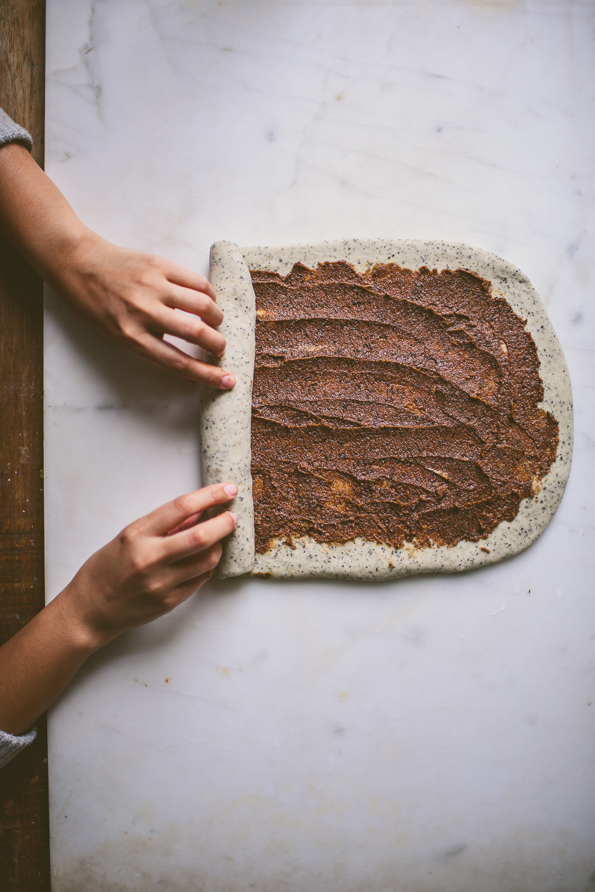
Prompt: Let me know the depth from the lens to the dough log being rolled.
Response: around 465 millimeters

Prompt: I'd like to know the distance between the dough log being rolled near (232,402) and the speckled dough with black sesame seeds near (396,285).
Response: around 167 millimeters

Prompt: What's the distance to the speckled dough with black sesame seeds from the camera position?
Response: around 491 millimeters

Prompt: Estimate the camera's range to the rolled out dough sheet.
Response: around 465 millimeters

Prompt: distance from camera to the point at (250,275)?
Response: around 491 millimeters

